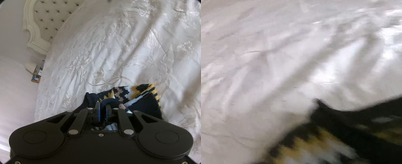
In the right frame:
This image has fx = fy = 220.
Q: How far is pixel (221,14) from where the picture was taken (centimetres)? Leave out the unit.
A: 59.9
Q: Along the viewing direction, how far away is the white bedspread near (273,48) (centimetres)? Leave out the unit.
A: 36.5
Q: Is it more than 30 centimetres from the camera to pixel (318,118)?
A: no
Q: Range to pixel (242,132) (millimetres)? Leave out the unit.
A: 230
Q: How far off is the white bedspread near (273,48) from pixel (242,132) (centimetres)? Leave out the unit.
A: 17.6
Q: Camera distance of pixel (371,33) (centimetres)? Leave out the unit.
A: 35.1
